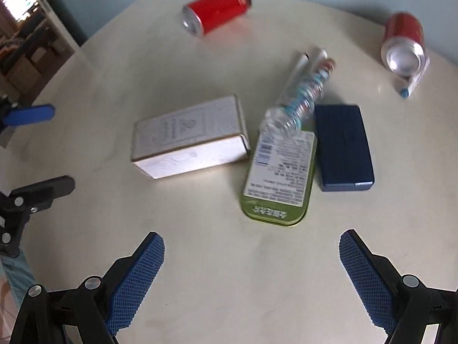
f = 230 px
the white box located at x=202, y=135 grasp width (mm) = 60
the white box located at x=202, y=135 depth estimate (mm) = 194
the red can located at x=213, y=10 vs the dark blue case closest = dark blue case
